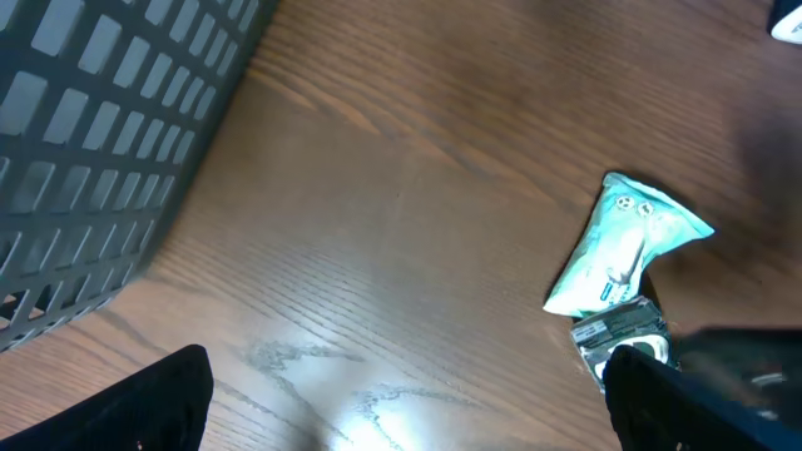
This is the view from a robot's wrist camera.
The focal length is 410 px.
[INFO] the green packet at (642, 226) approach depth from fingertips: 207 millimeters
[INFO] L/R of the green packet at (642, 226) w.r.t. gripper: right
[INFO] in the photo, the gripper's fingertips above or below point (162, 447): above
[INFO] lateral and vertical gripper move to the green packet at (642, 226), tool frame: 182 millimeters to the right / 63 millimeters down
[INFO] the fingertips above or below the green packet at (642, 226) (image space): below
